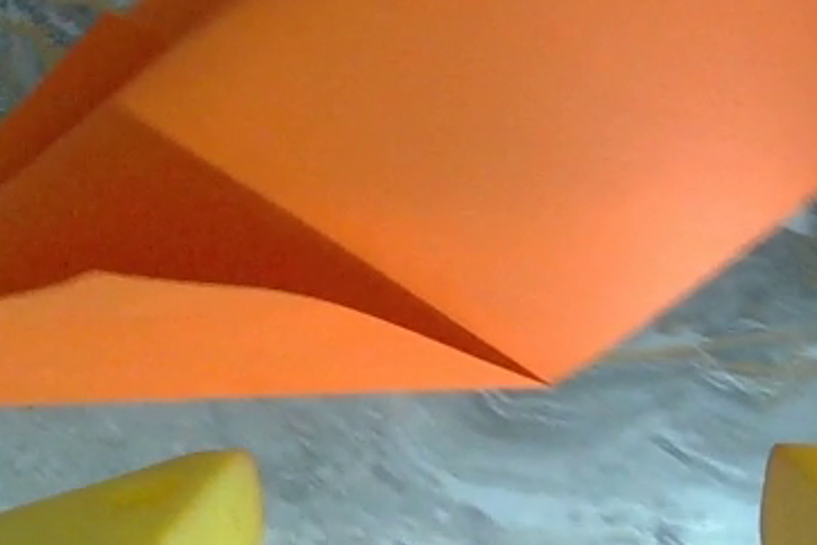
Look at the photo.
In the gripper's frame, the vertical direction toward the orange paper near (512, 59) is up.
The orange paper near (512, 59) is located 0.063 m from the end effector's fingertips.
